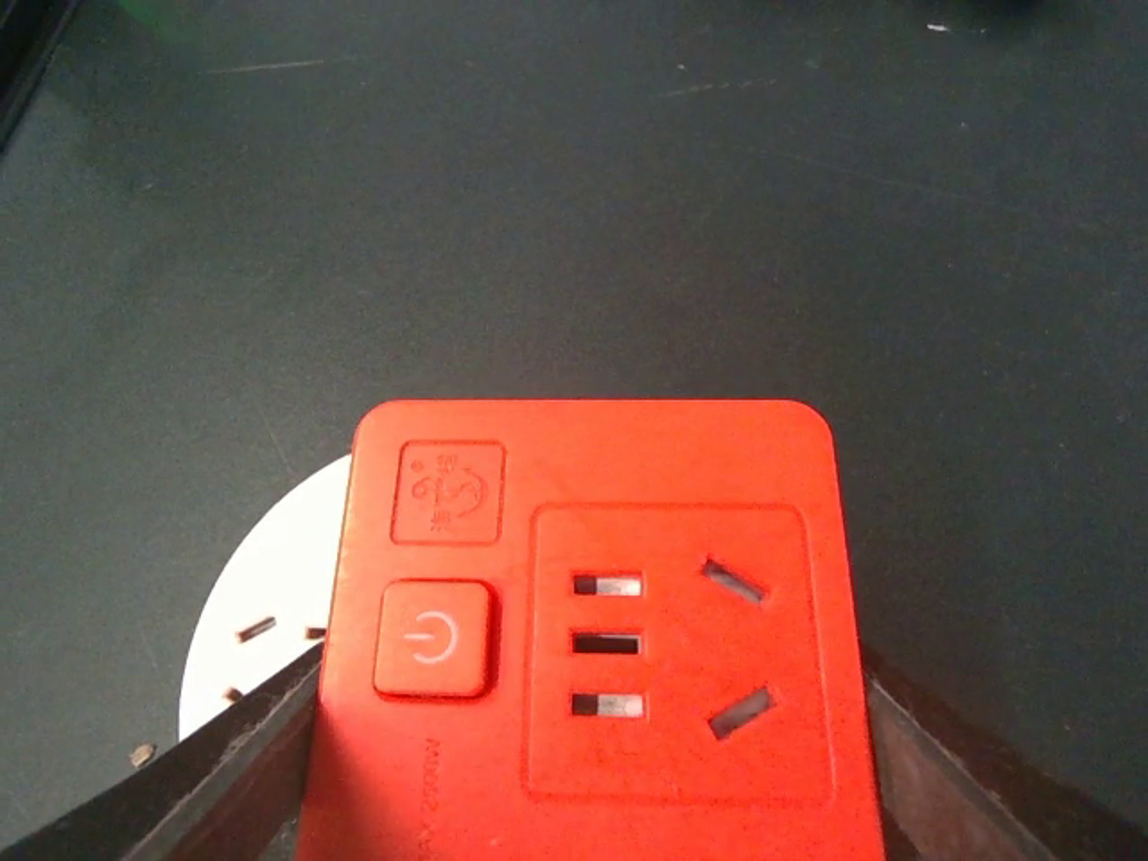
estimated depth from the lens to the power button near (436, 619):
3 inches
